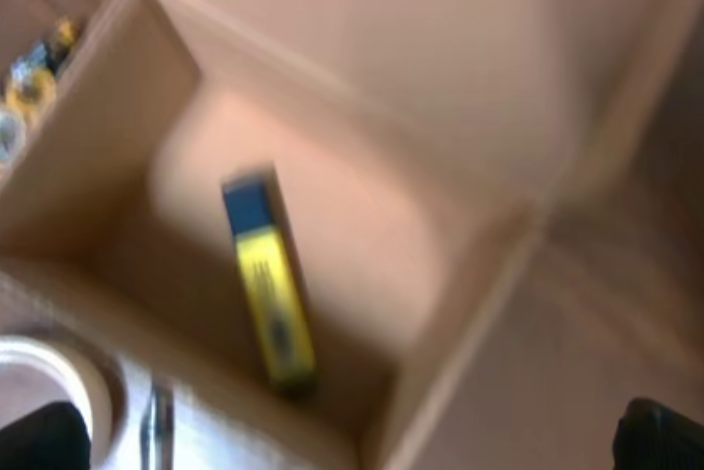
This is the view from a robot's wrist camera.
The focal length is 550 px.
Measured at the fingertips, my distance to the tape roll @ (4,351) is 262 millimeters.
